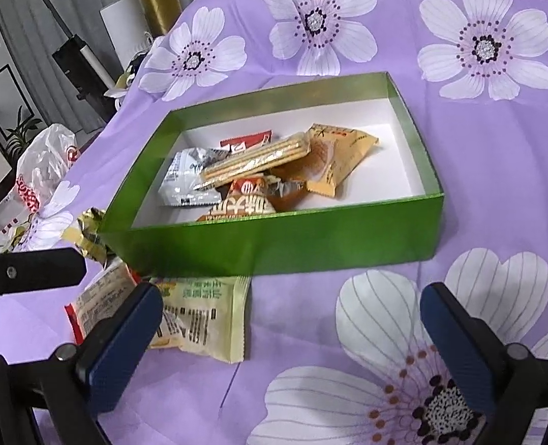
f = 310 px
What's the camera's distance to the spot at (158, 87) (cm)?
56.7
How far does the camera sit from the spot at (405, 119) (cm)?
24.3
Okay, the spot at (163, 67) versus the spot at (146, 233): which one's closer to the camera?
spot at (146, 233)
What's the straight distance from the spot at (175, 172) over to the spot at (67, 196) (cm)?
25.2
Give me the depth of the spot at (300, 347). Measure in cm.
20.2
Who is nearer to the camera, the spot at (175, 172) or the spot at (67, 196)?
spot at (175, 172)
